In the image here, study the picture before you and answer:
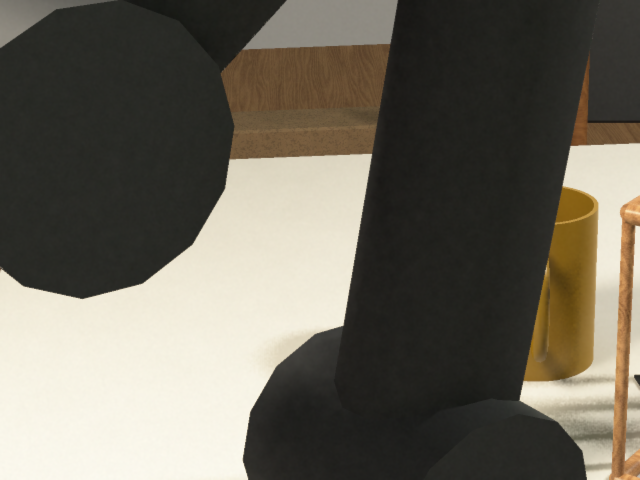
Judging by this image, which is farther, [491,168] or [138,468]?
[138,468]

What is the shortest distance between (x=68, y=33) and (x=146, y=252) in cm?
7.0

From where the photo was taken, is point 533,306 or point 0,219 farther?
point 533,306

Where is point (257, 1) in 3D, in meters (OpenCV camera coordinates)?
(-0.019, -0.071, 0.434)

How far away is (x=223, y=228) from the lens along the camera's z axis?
4.228ft

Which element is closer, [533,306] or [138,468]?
[533,306]

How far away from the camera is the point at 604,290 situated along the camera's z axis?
113.2 cm

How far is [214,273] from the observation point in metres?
1.192

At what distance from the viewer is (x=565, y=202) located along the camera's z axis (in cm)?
102.0

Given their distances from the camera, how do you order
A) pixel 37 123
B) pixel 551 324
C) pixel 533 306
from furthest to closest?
pixel 551 324, pixel 533 306, pixel 37 123

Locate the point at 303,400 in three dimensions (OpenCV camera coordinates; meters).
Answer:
(-0.006, 0.057, 0.522)

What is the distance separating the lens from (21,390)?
3.303 feet

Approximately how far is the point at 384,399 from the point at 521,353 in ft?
0.163

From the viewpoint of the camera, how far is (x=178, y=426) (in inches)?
37.41

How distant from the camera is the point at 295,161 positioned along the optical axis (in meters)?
1.459

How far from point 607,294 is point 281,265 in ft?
0.869

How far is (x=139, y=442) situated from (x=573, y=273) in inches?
11.96

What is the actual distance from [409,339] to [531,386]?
0.517 m

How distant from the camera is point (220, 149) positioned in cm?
43.4

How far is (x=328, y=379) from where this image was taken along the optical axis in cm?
52.2

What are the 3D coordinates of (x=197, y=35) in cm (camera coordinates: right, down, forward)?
(-3.6, -6.0, 42.7)

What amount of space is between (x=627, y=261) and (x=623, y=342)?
48 mm

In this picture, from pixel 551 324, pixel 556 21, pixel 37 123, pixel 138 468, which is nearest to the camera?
pixel 37 123
